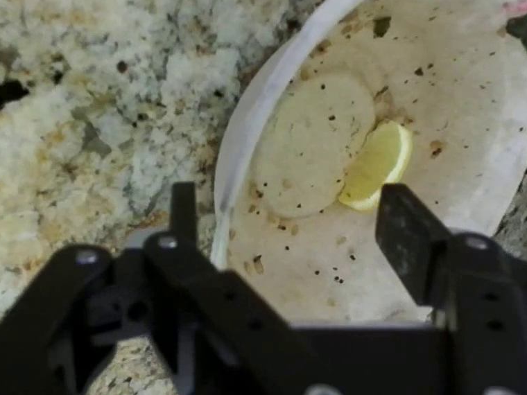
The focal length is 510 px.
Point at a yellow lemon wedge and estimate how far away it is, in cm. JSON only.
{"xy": [379, 163], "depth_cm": 27.7}
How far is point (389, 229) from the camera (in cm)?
15.8
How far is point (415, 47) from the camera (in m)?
0.250
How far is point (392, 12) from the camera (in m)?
0.234
